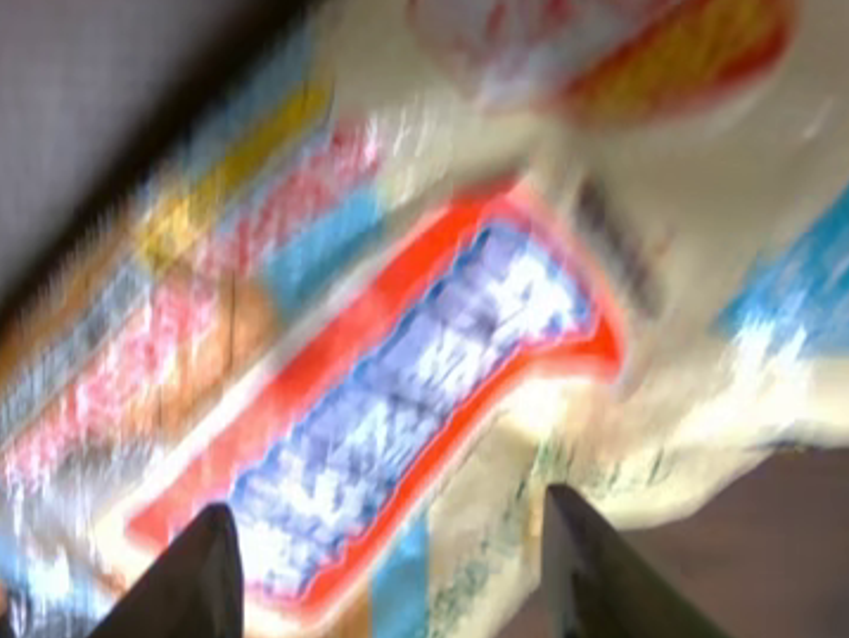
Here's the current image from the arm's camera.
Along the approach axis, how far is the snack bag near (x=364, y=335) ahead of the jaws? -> 3.2cm.
